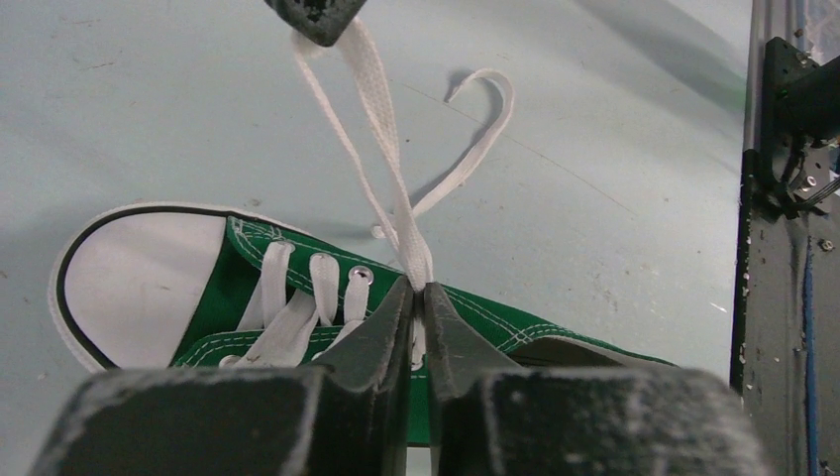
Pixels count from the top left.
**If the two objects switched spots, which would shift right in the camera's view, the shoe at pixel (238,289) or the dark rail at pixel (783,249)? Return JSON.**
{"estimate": "the shoe"}

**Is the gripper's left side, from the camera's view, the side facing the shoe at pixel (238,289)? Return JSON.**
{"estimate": "yes"}

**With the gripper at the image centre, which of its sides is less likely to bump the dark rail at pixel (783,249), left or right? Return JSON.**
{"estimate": "left"}

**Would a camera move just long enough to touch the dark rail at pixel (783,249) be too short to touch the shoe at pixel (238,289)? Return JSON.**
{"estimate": "no"}

